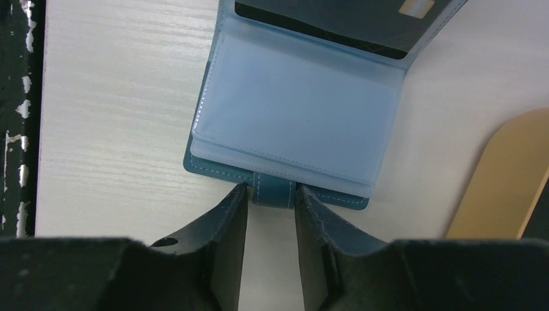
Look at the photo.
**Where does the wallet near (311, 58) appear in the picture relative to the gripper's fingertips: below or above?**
above

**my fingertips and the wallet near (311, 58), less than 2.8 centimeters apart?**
no

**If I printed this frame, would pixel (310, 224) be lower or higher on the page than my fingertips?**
lower

